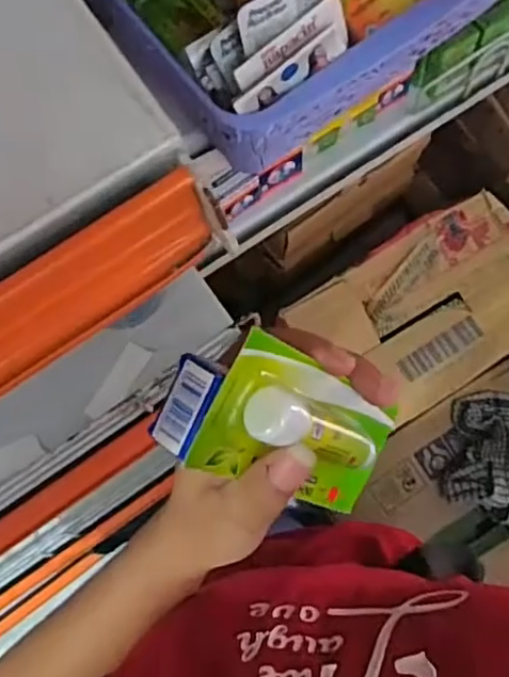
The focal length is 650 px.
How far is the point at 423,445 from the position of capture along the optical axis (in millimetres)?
1033

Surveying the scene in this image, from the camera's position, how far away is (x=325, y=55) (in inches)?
12.08

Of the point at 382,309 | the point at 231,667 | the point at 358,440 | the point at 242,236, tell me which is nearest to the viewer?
the point at 358,440

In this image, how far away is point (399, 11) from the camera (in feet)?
1.099

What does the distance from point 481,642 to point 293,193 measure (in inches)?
17.01

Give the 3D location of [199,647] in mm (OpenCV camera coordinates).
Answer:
(-23, 130, 276)

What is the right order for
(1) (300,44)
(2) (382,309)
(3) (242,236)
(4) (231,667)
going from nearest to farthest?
1. (4) (231,667)
2. (1) (300,44)
3. (3) (242,236)
4. (2) (382,309)

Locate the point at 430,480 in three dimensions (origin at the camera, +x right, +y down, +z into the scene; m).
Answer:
(0.279, 0.225, 1.023)

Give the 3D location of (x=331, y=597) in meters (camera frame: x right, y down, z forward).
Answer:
(0.036, 0.121, 0.303)

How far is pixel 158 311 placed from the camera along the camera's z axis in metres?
0.465

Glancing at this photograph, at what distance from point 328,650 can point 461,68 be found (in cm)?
50.8

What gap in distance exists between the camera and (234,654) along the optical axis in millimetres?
269

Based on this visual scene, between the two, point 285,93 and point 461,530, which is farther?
point 461,530

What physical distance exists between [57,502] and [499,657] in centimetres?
63.9

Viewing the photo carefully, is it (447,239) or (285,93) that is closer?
(285,93)

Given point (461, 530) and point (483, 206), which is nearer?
point (483, 206)

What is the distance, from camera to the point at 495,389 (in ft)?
3.490

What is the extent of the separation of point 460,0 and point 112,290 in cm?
28.2

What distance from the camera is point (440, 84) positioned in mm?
584

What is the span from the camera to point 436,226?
2.871ft

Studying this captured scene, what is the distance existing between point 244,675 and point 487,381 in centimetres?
91.2

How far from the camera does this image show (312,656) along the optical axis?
0.879ft

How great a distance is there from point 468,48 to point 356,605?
1.572 feet
